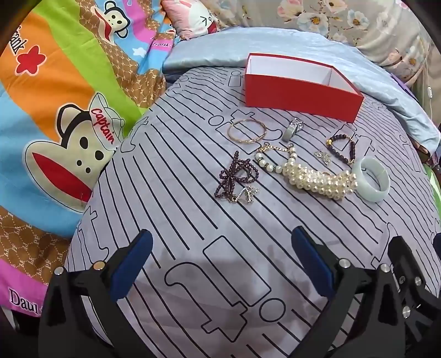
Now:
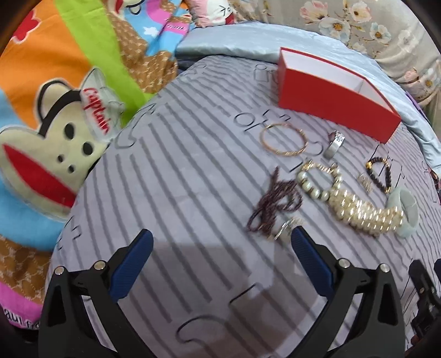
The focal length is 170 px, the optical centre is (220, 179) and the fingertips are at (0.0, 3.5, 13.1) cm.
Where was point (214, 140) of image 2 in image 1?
[193, 138]
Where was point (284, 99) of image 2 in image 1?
[250, 100]
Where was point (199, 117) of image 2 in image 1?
[181, 123]
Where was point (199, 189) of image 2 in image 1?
[181, 173]
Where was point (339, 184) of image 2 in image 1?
[293, 159]
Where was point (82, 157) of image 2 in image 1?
[95, 161]
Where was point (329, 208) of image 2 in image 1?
[284, 178]
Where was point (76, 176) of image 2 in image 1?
[91, 175]
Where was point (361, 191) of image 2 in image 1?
[319, 164]
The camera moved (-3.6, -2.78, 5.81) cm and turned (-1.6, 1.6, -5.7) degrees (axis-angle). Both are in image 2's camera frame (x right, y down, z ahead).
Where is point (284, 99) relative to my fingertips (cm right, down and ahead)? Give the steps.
Same point in image 1: (250, 100)
Lens distortion: too large to triangulate
Depth by eye ≈ 21.3 cm
Right of the camera ≈ 9.3 cm
Down from the camera ≈ -11.5 cm
Offset = (right, down, depth) - fingertips = (9.3, -11.5, 21.3) - (0.0, 3.5, 13.1) = (9.3, -15.0, 8.2) cm
Would closing now pinch that exact spot? no
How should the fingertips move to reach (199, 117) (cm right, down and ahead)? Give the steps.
Same point in image 1: (181, 123)
Lens distortion: too large to triangulate
Depth by eye ≈ 21.0 cm
Right of the camera ≈ -2.7 cm
Down from the camera ≈ -8.1 cm
Offset = (right, down, depth) - fingertips = (-2.7, -8.1, 21.0) - (0.0, 3.5, 13.1) = (-2.7, -11.6, 7.9) cm
Would closing now pinch that exact spot? no
